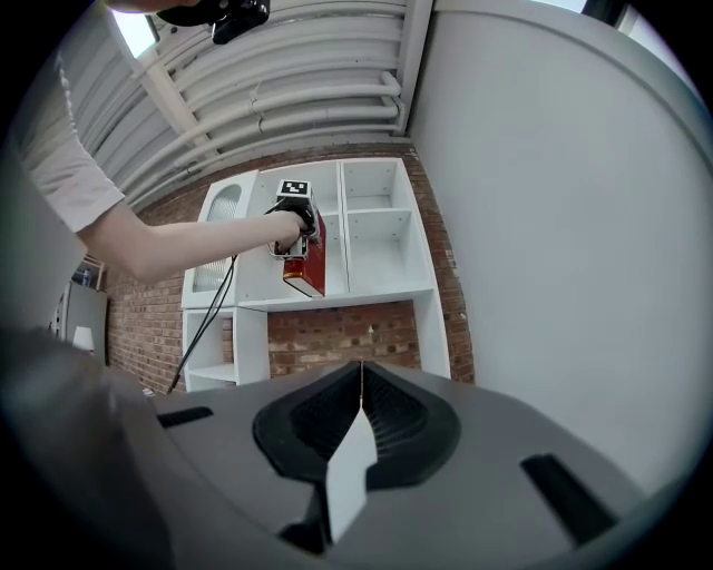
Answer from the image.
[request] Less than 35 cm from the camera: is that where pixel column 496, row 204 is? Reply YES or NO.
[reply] NO
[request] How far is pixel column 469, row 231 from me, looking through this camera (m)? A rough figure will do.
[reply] I'd say 0.75 m.
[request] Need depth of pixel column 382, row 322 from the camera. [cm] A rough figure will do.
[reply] Maybe 80 cm.
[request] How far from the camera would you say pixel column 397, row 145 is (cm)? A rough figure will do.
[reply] Somewhere near 114 cm.
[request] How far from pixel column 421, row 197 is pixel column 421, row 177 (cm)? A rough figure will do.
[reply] About 20 cm, straight-line.
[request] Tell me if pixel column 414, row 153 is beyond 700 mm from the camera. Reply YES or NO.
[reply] YES
